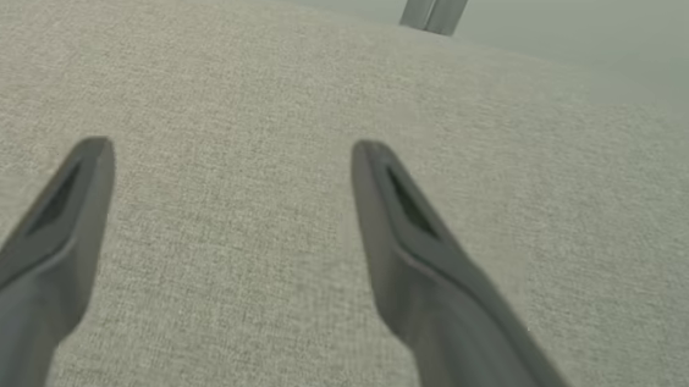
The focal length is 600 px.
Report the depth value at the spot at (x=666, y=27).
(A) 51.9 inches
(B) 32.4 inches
B
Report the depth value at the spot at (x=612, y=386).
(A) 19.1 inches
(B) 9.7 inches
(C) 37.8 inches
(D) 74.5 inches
B
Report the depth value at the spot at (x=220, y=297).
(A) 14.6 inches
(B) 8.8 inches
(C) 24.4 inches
B
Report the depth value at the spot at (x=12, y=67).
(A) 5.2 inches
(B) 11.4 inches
B
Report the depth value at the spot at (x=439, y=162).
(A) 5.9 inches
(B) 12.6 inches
B
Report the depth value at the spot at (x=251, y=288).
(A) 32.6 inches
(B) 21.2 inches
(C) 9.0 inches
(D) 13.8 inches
C
